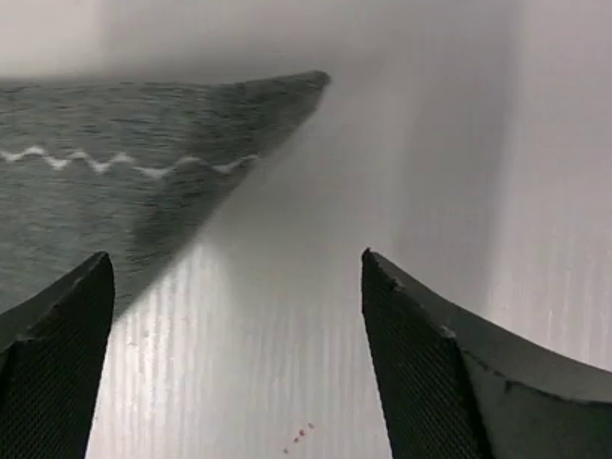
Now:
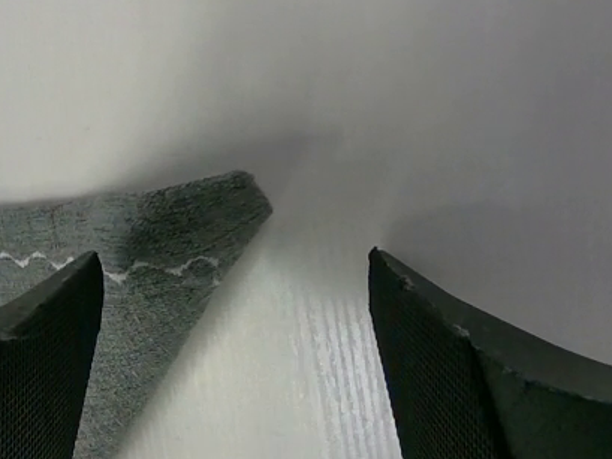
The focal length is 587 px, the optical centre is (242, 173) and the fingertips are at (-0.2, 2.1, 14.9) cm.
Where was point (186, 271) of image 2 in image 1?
[235, 169]
